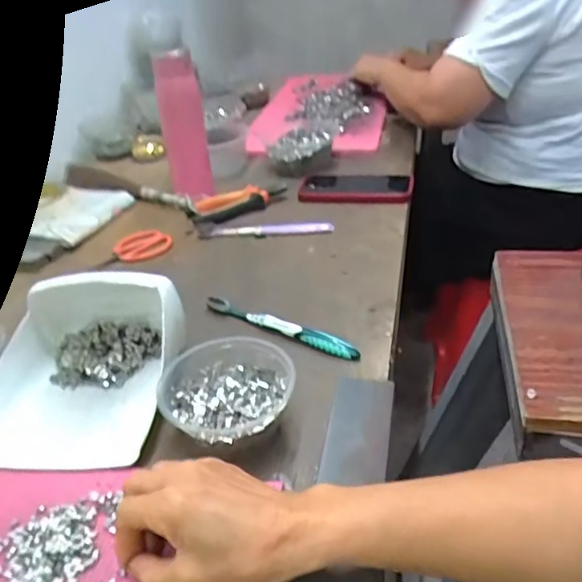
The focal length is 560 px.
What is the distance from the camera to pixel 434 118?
39.31 inches

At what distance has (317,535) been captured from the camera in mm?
306

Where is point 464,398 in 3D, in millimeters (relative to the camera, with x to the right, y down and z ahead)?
(262, 161, 839)

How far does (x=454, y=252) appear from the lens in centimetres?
120.1

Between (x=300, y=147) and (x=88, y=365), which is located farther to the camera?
(x=300, y=147)

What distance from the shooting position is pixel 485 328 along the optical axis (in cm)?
75.9

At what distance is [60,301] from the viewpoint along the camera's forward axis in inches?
21.92

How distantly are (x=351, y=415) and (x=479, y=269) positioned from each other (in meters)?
0.86

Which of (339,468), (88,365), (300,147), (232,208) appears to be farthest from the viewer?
(300,147)

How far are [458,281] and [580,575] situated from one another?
1000mm

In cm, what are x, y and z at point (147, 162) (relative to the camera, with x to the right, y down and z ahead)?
(-26.3, -23.6, 102.1)

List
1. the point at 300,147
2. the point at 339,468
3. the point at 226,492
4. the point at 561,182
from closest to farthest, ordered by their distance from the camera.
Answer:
the point at 226,492 < the point at 339,468 < the point at 300,147 < the point at 561,182

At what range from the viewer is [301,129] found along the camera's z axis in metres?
0.97

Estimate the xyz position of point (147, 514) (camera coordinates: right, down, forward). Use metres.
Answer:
(-0.081, 0.127, 0.316)

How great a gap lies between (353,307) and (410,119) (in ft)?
2.00

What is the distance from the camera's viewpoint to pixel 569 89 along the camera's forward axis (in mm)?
1003

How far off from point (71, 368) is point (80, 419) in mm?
58

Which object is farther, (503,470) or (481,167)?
(481,167)

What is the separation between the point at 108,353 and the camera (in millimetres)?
531

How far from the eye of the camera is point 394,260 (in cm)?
67.1

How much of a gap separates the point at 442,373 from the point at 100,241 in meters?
0.92

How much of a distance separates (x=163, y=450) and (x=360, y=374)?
0.601 ft
